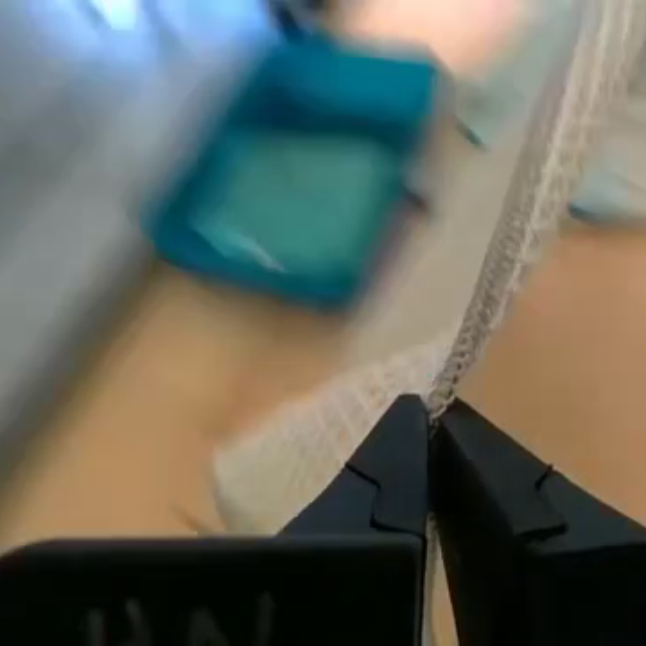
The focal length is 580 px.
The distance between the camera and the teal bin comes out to 491 millimetres.
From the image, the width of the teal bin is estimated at 186 millimetres.
